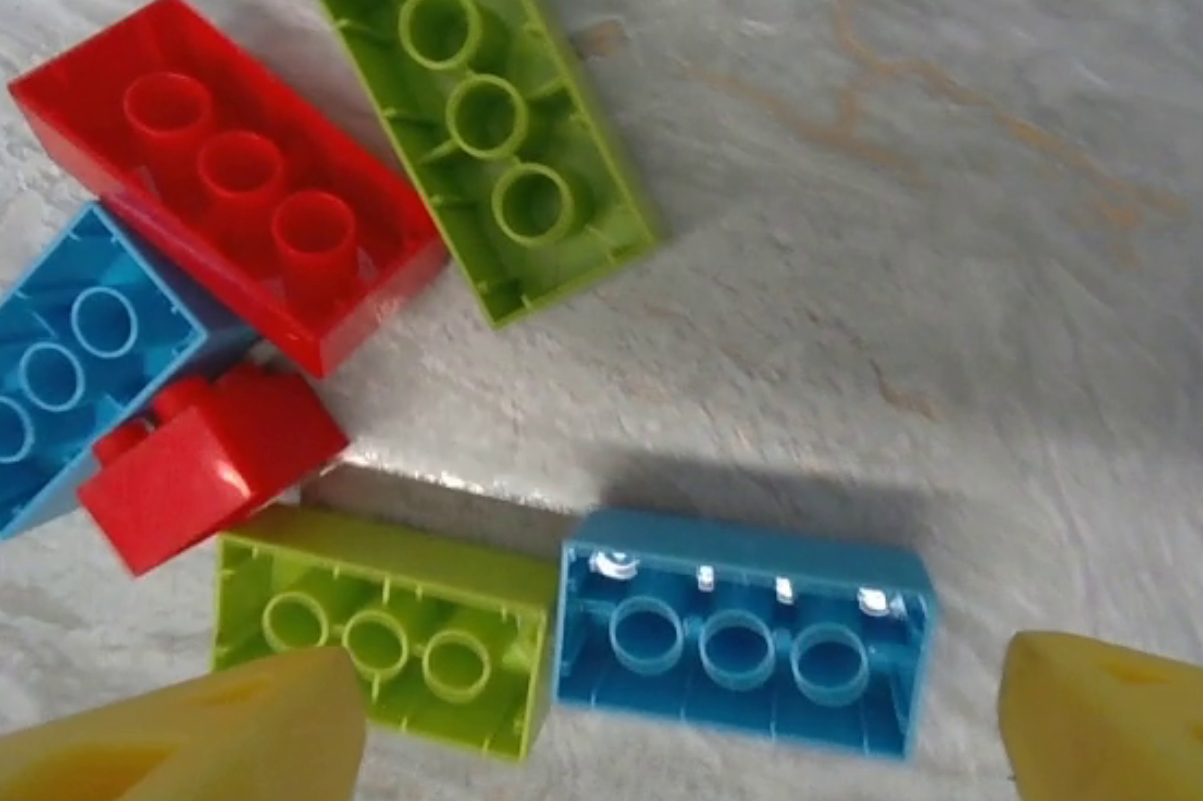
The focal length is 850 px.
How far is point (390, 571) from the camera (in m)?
0.154
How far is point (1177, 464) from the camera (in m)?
0.153
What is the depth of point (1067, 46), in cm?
14.4
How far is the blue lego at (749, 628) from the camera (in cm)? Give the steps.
True size: about 6.3 cm
Edge pixels: (561, 596), (926, 659)
Apparent size = sqrt((926 - 561)^2 + (659 - 596)^2) = 370 px
Depth = focal length * true size / apparent size = 850 * 6.3 / 370 = 14.5 cm
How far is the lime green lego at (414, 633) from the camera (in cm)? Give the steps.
True size: about 6.5 cm
Edge pixels: (217, 586), (549, 666)
Apparent size = sqrt((549 - 217)^2 + (666 - 586)^2) = 342 px
Depth = focal length * true size / apparent size = 850 * 6.5 / 342 = 16.2 cm
